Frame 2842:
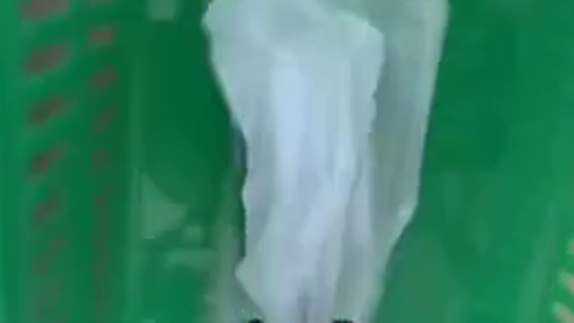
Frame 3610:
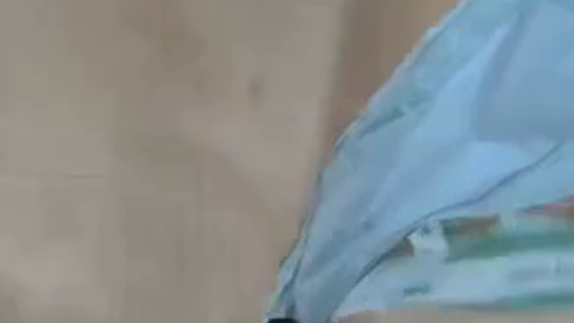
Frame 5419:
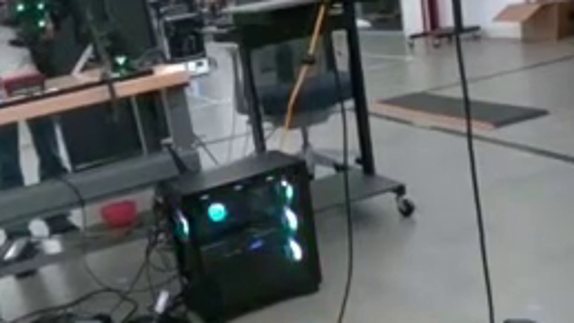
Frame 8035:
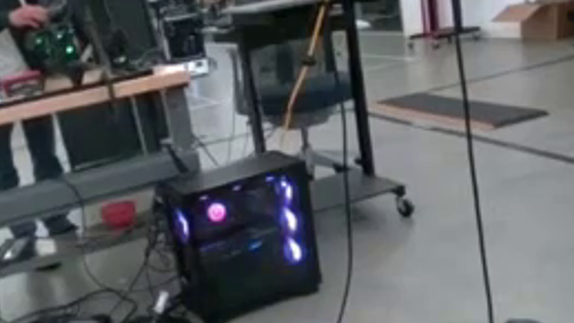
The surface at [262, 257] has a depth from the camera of 2146 mm.
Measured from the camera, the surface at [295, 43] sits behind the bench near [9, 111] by 953 mm.
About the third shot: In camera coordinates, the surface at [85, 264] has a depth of 2741 mm.
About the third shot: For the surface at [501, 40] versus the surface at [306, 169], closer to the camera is the surface at [306, 169].
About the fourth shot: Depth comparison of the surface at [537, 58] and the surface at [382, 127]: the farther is the surface at [537, 58].
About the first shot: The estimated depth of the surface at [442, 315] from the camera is 149 mm.
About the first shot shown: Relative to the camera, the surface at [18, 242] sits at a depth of 89 mm.
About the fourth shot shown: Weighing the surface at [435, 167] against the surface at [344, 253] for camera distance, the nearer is the surface at [344, 253].
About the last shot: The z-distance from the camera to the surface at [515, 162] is 3005 mm.
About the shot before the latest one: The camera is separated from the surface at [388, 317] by 2103 mm.
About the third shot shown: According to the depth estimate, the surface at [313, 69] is 2699 mm from the camera.
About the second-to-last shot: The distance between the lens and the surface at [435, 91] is 4442 mm.
